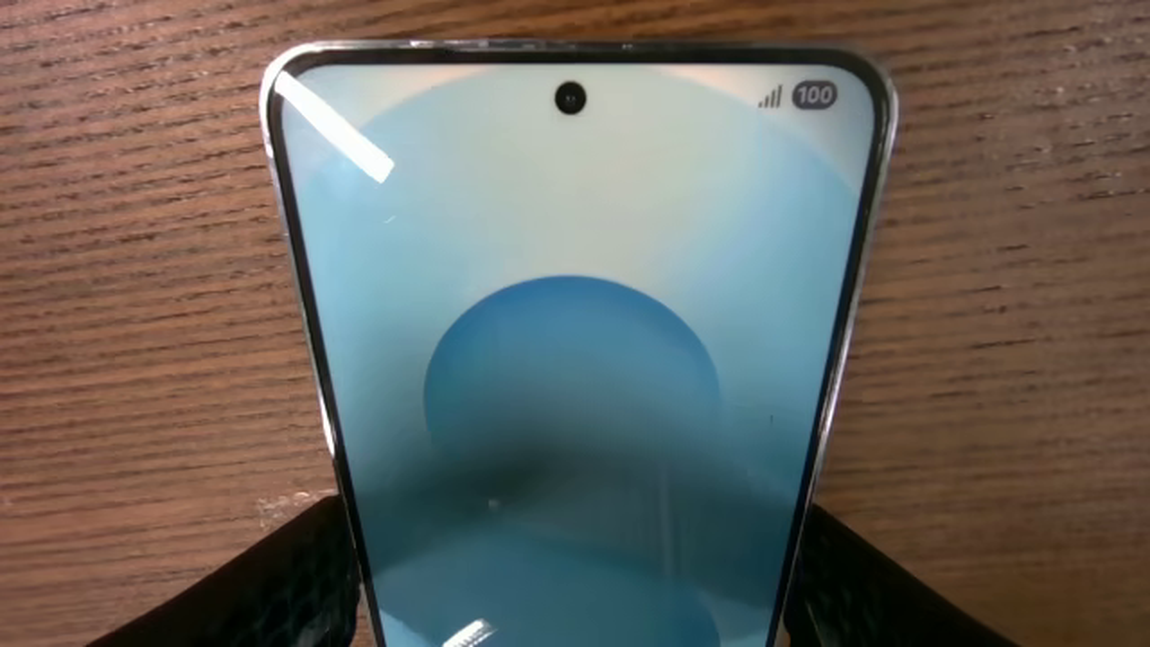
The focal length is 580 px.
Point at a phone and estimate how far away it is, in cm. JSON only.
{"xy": [577, 209], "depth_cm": 7.1}
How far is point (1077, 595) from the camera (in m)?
0.110
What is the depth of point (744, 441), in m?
0.083
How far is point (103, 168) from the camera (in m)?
0.078
